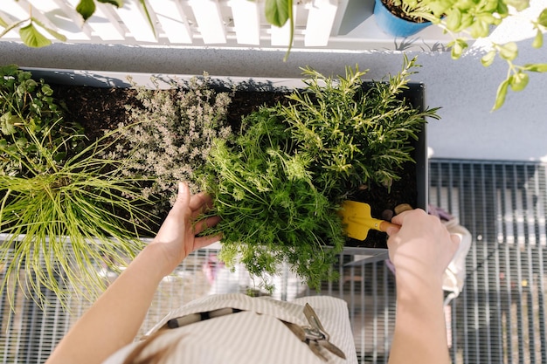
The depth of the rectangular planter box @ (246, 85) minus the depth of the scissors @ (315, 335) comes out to 29.4 cm.
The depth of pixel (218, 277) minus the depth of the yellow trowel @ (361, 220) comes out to 35.8 cm.
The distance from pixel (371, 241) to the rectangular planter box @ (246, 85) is 40.7 cm.
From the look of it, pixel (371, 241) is 116.9 cm from the camera.
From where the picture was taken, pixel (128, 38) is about 115.3 cm away.
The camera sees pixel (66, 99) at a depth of 123.5 cm.
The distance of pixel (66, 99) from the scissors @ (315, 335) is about 73.2 cm.
